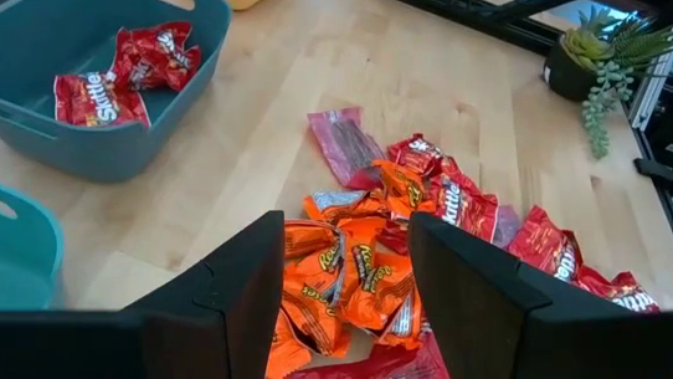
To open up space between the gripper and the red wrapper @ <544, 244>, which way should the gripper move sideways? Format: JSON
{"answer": "left"}
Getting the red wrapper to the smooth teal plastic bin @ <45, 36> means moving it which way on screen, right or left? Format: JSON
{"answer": "left"}
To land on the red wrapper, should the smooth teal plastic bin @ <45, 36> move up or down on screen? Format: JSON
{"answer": "down"}
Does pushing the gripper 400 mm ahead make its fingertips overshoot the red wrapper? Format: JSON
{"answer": true}
